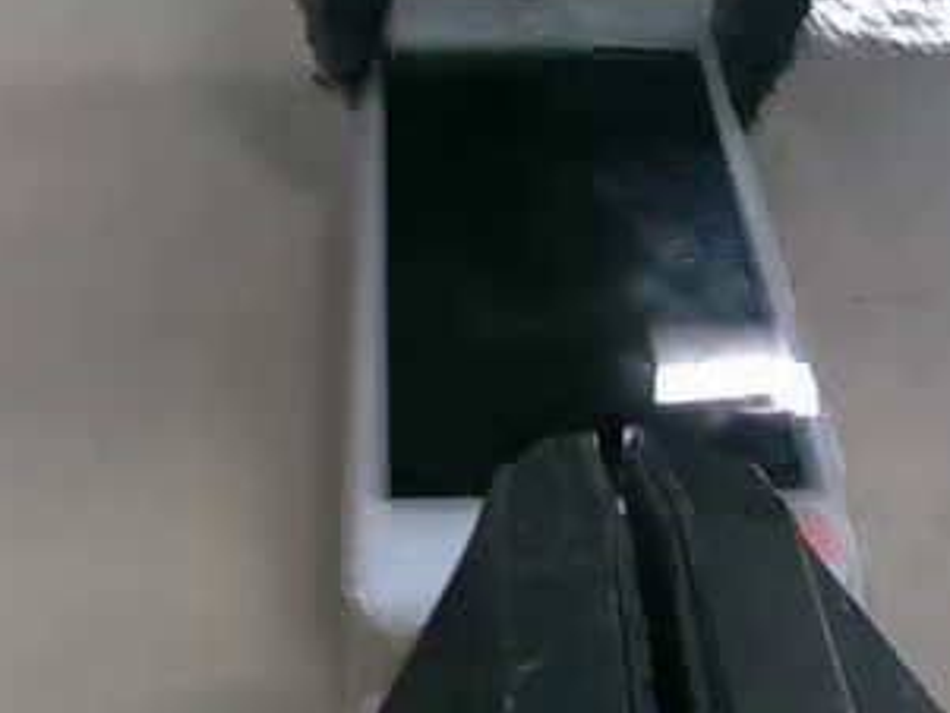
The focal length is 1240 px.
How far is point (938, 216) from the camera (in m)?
0.198
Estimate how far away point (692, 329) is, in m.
0.158
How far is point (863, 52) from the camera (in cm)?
23.1
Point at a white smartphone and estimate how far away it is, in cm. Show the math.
Pixel: (572, 269)
Edge pixels: (358, 320), (785, 274)
Size in pixels = sqrt((785 - 358)**2 + (320 - 274)**2) = 429 px
Real size ~ 5.7 cm
Distance from the camera = focal length * real size / size in pixels = 1240 * 5.7 / 429 = 16.5 cm
